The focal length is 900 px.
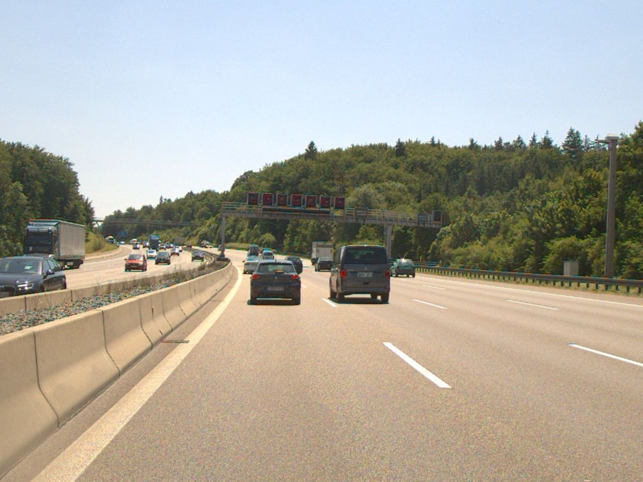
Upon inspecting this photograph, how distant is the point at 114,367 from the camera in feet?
36.2

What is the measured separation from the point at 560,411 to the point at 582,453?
6.67ft

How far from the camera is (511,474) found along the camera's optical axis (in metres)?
6.40

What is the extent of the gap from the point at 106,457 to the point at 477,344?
10558mm

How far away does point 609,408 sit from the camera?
9332 millimetres

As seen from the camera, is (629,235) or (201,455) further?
(629,235)

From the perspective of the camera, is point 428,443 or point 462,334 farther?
point 462,334

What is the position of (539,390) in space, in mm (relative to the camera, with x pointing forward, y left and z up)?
(10563, -2564, -1679)

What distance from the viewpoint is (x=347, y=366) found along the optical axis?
12818 millimetres

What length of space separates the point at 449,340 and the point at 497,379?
5.53m

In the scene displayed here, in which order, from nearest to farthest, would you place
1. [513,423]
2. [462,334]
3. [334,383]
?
[513,423]
[334,383]
[462,334]

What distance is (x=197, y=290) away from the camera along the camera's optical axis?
26.9 m

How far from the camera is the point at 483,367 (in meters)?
12.7

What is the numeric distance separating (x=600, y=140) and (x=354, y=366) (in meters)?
40.4

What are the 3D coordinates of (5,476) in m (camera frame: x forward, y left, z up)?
(6.05, 2.15, -1.53)

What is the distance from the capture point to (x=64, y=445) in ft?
23.8

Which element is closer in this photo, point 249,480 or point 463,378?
point 249,480

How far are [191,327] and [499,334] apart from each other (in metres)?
6.53

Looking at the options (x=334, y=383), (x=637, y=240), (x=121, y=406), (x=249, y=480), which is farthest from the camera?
(x=637, y=240)

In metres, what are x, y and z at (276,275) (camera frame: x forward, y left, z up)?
(28.15, 1.42, -1.03)

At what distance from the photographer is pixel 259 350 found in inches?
585

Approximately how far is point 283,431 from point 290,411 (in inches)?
49.7

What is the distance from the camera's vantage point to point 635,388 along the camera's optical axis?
1084 centimetres
